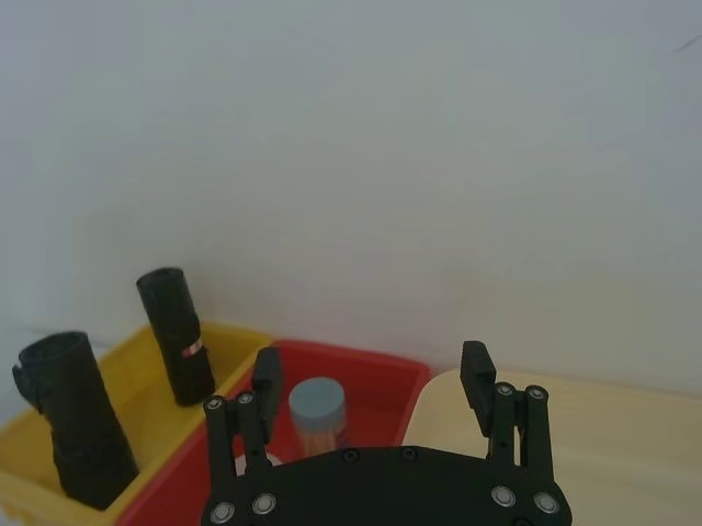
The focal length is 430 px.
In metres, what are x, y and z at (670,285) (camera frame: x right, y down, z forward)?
(0.249, 0.017, 0.330)

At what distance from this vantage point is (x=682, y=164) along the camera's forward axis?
0.296 meters

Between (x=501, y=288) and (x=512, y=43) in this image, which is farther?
(x=501, y=288)

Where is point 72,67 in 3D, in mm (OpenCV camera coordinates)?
(-280, -200, 436)

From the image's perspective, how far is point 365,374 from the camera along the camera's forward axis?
44.9cm

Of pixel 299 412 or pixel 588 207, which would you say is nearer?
pixel 588 207

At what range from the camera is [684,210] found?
307 millimetres

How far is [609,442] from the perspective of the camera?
14.76 inches

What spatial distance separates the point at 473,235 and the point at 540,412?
243 mm

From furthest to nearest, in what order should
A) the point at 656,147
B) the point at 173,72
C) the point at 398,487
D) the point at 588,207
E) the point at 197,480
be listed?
the point at 173,72 > the point at 197,480 > the point at 588,207 > the point at 656,147 > the point at 398,487

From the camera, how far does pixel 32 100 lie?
18.65 inches

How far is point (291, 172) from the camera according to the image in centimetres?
40.3

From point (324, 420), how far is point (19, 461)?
0.291m

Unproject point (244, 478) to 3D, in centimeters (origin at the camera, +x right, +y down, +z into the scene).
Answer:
(-2.6, 5.3, 10.6)

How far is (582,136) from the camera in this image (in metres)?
0.310

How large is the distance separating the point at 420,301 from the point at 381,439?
0.470 feet

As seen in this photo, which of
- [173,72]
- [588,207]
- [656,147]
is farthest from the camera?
[173,72]

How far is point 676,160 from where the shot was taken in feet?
0.972

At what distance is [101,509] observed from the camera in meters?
0.370

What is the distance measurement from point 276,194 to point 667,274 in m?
0.335

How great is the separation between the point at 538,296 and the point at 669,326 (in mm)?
101

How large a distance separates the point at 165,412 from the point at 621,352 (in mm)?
461
